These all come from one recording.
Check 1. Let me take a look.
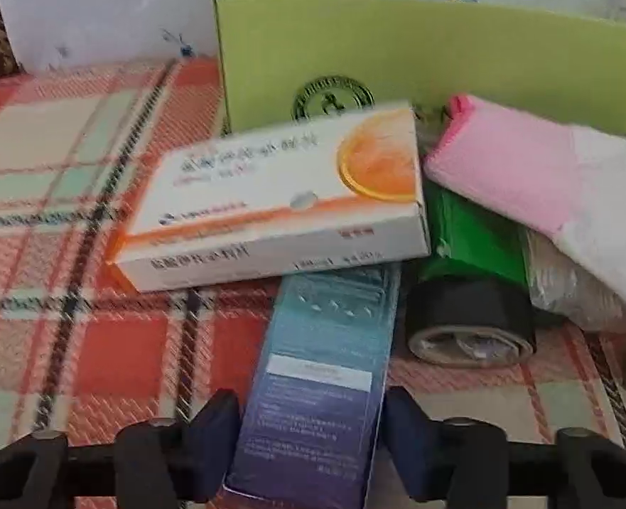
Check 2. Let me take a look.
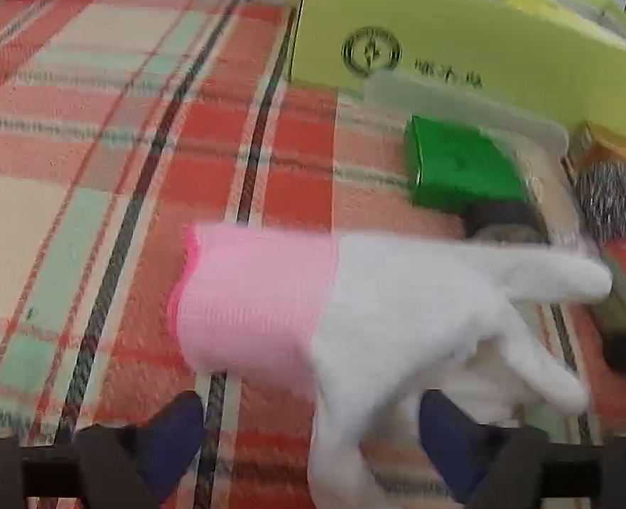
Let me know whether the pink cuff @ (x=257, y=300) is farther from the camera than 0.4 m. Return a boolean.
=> false
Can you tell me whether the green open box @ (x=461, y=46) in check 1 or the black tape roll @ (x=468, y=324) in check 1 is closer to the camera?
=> the black tape roll
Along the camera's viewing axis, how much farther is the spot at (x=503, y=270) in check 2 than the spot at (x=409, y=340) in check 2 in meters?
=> 0.02 m
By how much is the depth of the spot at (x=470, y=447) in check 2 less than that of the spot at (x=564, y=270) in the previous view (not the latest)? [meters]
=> 0.06 m
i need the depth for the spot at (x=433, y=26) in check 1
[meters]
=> 0.20 m
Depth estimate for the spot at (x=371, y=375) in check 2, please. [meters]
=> 0.14 m
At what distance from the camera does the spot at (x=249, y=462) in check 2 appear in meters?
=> 0.17 m
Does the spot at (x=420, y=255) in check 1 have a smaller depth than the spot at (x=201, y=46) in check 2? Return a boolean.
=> true
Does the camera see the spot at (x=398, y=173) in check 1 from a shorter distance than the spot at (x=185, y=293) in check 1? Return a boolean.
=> true
